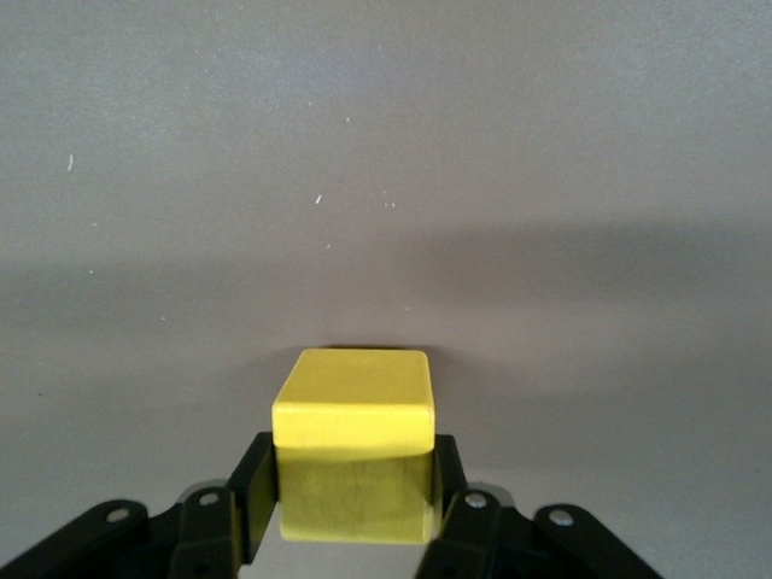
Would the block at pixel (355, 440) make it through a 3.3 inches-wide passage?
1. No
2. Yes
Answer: 2
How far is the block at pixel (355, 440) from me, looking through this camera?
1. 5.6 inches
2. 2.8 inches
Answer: 1
